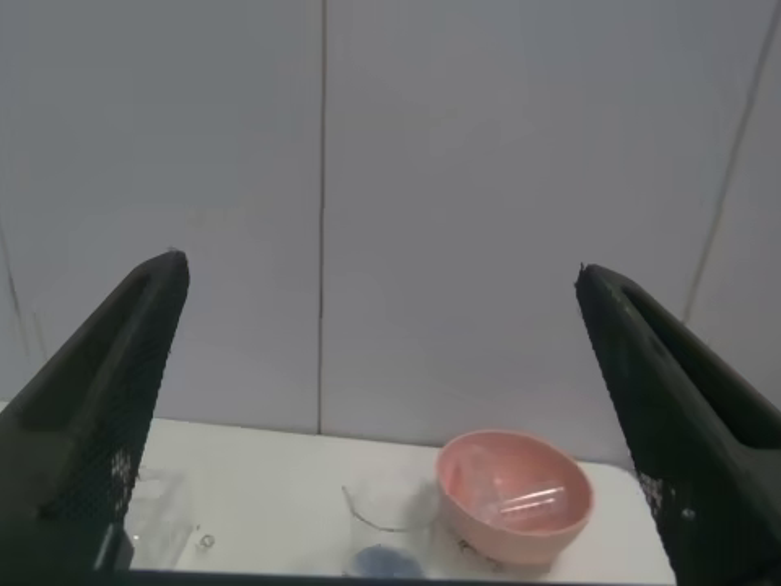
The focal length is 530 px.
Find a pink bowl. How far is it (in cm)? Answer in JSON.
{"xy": [531, 464], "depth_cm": 56.8}
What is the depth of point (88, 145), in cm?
58.3
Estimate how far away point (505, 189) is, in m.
0.55
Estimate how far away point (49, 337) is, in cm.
69.0
